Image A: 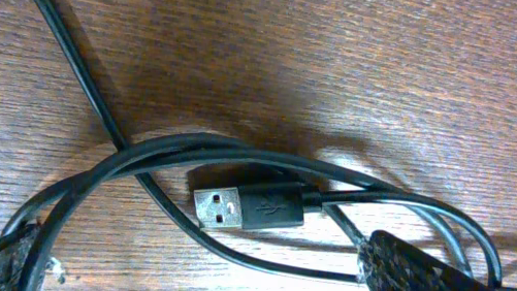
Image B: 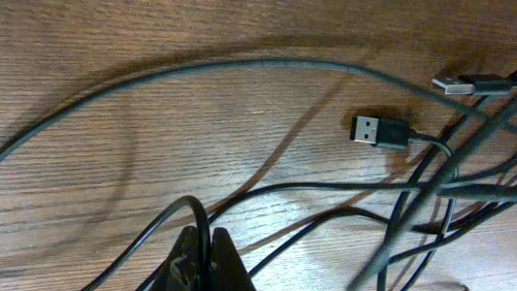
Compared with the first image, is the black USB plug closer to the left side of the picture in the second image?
No.
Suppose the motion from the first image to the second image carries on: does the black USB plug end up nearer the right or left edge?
Right.
